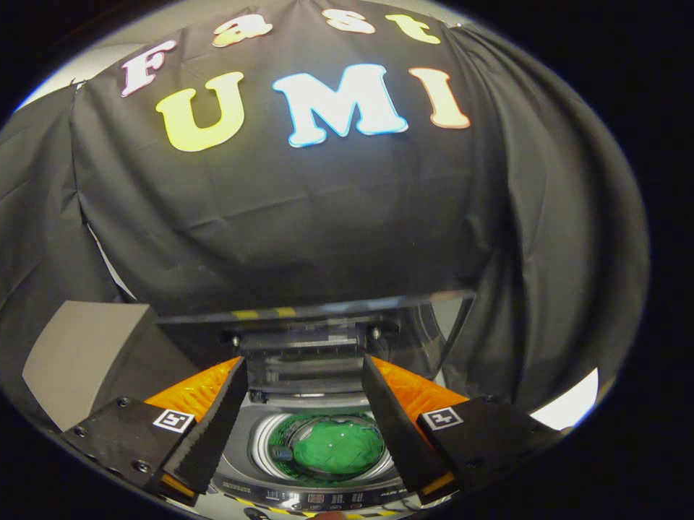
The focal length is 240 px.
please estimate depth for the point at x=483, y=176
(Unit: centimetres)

70.7 cm

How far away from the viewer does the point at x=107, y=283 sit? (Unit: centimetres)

58.7 cm

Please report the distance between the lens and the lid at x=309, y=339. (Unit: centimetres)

23.0 cm

